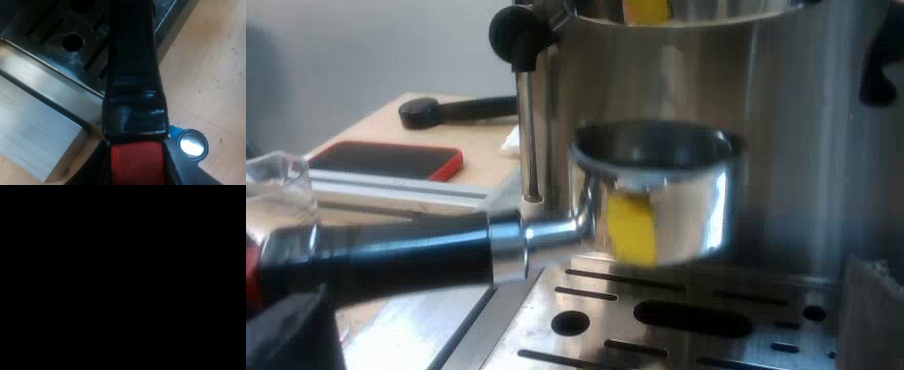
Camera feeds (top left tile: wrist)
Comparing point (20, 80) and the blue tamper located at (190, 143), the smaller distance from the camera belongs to the blue tamper located at (190, 143).
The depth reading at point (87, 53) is 207 mm.
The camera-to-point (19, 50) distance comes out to 208 mm.
